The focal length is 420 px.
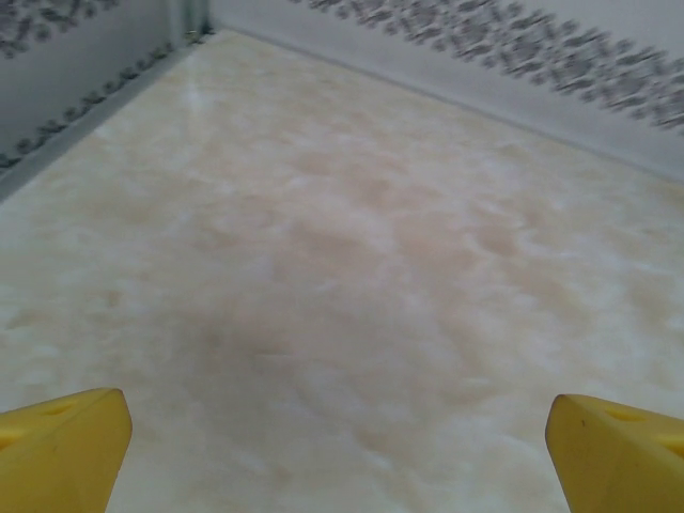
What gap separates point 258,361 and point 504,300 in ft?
0.617

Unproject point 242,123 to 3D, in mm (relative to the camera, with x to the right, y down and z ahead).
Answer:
(-86, -127, 390)

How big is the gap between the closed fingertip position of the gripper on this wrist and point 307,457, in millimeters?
146

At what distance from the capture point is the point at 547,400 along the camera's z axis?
0.270 meters

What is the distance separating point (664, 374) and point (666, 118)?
1.056 ft

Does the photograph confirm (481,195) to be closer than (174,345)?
No

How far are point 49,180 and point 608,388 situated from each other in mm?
423

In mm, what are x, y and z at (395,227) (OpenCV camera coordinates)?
(50, -27, 343)

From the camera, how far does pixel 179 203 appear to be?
1.032 feet

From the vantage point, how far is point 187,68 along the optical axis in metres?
0.429

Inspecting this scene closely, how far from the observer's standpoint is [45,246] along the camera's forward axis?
27.1 centimetres

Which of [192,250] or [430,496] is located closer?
[430,496]

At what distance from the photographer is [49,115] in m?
0.384

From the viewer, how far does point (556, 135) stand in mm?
512

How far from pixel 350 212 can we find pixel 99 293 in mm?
189

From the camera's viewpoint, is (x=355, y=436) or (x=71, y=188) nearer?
(x=355, y=436)

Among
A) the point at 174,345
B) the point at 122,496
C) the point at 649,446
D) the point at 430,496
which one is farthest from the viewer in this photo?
the point at 174,345

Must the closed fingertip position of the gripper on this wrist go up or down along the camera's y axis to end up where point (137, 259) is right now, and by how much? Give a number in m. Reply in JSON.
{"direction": "up", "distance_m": 0.035}

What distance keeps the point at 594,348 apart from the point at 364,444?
19.0 cm

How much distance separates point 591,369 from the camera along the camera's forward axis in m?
0.291

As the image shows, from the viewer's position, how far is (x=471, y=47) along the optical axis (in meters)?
0.474

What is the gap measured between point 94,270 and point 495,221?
0.316 meters

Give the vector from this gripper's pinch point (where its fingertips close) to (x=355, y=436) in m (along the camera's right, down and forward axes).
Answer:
(0.011, 0.064, 0.139)

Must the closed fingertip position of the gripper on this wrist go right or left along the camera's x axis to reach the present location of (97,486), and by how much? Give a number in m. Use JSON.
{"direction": "left", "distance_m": 0.049}

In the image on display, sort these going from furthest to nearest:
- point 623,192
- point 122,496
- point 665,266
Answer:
1. point 623,192
2. point 665,266
3. point 122,496

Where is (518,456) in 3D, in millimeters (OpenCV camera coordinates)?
(107, 115, 243)

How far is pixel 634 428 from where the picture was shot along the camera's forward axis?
0.242 feet
